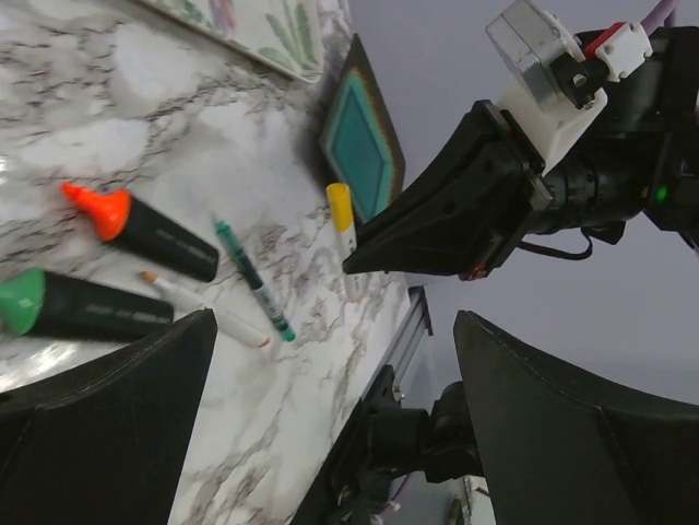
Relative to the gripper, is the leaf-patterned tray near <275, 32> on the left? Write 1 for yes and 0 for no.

1

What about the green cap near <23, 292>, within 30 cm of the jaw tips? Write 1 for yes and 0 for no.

1

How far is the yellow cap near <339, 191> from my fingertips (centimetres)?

10.3 cm.

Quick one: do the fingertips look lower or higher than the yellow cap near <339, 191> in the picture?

Lower.

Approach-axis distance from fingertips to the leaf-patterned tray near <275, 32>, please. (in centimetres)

31.6 cm.

